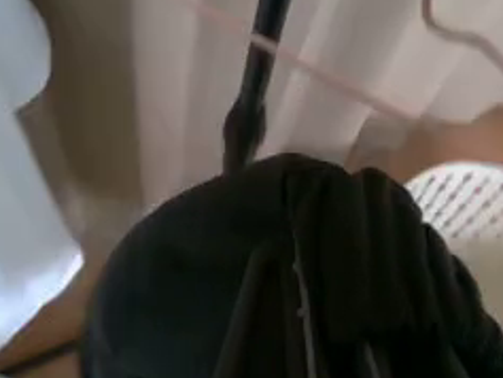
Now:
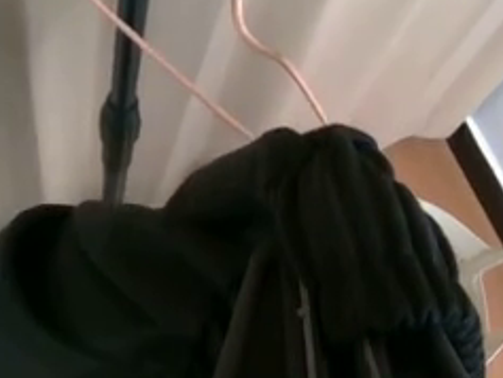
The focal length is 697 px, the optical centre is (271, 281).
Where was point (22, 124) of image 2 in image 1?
[126, 126]
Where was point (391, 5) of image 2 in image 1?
out of view
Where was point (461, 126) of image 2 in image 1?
out of view
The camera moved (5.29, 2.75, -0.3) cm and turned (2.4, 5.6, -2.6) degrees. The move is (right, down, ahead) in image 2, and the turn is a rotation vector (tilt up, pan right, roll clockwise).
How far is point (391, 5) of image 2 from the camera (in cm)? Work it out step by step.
In image 1: out of view, so can't triangulate
Depth by eye ≈ 100.7 cm
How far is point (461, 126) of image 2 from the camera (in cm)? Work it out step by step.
In image 1: out of view, so can't triangulate
Depth by eye ≈ 163.9 cm
